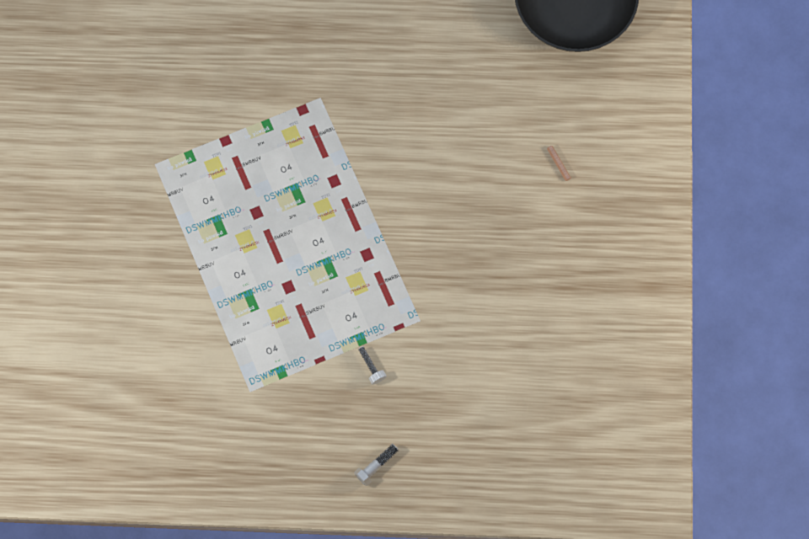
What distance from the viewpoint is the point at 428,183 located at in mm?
2311

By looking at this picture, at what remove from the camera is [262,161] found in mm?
2319

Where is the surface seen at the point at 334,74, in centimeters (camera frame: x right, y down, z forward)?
(-8.2, -23.1, 235.0)

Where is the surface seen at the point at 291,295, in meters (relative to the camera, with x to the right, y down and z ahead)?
(-0.129, 0.029, 2.273)

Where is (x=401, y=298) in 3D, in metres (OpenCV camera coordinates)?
(-0.003, 0.033, 2.271)

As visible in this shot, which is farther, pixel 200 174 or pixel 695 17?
pixel 695 17

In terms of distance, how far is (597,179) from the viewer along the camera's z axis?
2.311 metres

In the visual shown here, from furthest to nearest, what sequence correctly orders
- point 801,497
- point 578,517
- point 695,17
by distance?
point 695,17, point 801,497, point 578,517

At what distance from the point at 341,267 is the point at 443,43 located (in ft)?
0.992

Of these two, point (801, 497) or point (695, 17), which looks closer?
point (801, 497)

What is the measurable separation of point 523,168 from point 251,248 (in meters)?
0.330

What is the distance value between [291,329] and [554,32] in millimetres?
476

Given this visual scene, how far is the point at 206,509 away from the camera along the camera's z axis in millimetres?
2204

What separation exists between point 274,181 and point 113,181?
0.188 metres

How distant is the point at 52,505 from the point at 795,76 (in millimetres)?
1533

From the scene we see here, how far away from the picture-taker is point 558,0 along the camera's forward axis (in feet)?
7.778

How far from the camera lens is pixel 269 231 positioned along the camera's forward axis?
90.35 inches

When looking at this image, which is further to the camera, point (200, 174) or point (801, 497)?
point (801, 497)

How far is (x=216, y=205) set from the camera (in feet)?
7.560

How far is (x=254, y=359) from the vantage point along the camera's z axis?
2.252 metres

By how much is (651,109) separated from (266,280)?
49.6cm

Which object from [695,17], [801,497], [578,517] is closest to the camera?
[578,517]

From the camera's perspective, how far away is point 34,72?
7.717ft
